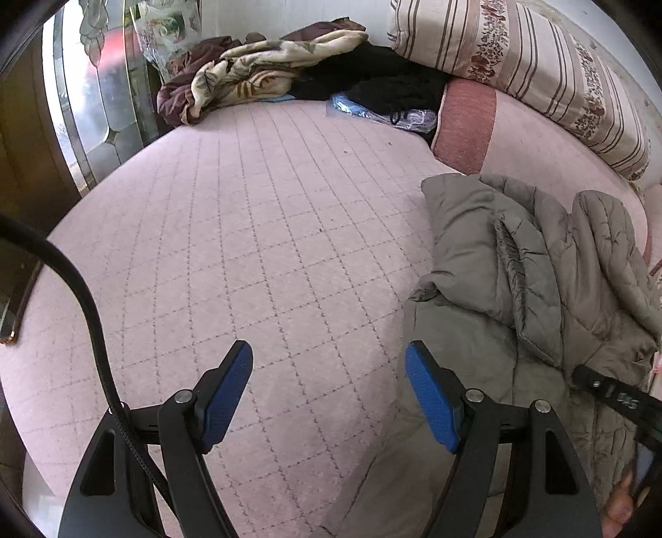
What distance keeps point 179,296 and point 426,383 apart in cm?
19.9

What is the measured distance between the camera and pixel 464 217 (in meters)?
0.210

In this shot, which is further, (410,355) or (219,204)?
(219,204)

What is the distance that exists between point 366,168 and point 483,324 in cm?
27.2

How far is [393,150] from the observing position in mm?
396

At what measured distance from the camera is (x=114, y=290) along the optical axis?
0.184m

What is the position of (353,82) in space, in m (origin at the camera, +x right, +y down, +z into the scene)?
(0.059, -0.462, 0.475)

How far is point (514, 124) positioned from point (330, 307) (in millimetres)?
529

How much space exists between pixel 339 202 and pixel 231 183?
0.143 metres

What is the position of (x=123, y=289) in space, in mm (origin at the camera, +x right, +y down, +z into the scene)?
(-199, 13, 187)

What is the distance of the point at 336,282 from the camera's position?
22.0 centimetres

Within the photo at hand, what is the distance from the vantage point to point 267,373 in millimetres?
164

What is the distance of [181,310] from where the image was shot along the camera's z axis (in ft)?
0.604

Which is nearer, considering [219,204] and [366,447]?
[366,447]

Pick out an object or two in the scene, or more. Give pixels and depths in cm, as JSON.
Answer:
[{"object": "pink quilted bed", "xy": [248, 215], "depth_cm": 26.2}]

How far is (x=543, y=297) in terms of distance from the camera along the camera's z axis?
0.487ft

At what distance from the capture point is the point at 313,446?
0.137 m

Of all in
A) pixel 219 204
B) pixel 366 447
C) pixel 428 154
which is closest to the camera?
pixel 366 447
